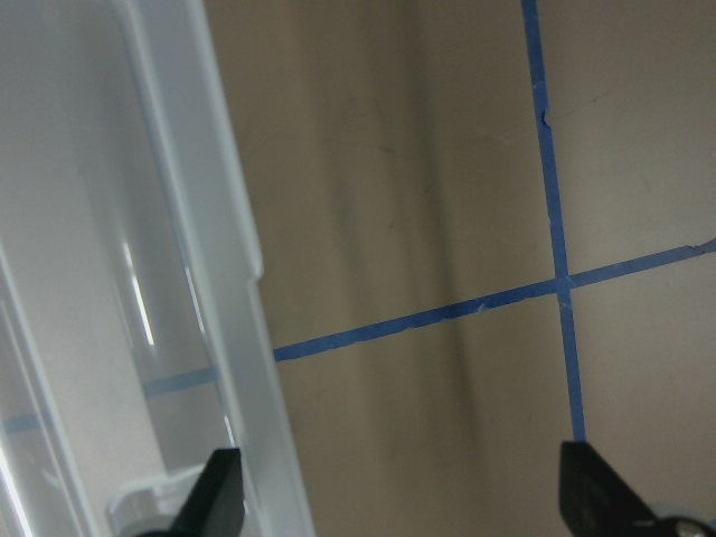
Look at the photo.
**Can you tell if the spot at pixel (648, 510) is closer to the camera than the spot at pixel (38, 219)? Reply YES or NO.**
YES

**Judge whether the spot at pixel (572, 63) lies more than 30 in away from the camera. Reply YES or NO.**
NO

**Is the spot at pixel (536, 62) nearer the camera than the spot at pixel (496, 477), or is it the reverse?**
The spot at pixel (536, 62)

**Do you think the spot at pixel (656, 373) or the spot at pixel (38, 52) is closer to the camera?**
The spot at pixel (38, 52)

